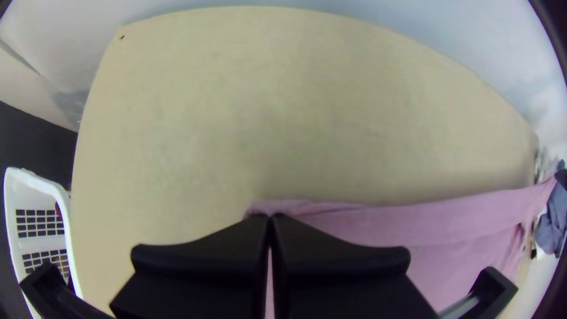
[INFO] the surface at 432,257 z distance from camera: 138 millimetres
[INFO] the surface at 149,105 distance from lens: 165 millimetres
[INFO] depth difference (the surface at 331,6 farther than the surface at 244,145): 32 millimetres
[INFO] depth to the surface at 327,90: 167 millimetres
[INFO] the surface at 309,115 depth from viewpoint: 164 millimetres
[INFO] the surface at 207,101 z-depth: 165 millimetres
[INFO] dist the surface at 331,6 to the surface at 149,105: 241 millimetres
